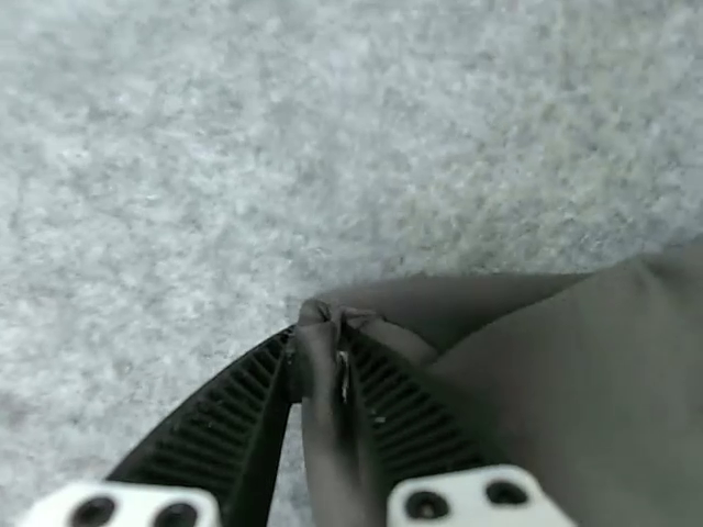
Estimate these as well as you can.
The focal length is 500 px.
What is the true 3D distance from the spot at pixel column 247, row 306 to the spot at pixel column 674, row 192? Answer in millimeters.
~102 mm
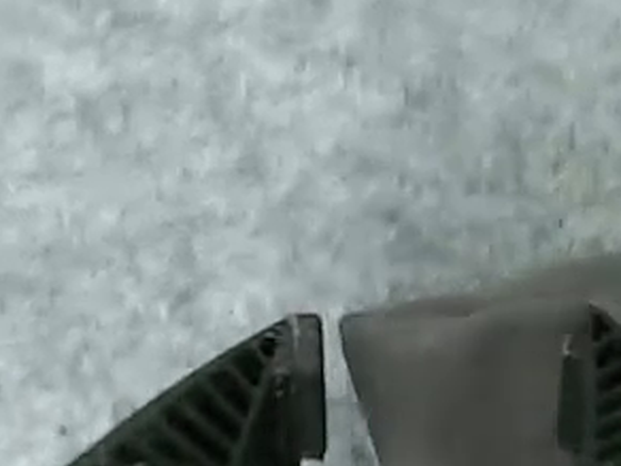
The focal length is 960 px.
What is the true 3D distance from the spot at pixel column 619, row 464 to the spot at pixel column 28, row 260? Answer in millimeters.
~90 mm
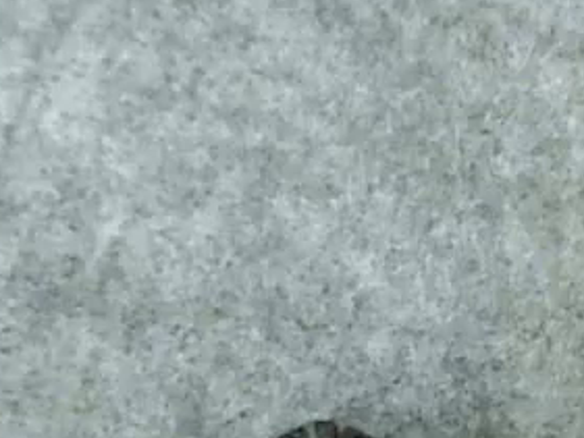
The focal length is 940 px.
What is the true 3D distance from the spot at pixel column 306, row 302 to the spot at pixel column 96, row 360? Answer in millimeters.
~29 mm
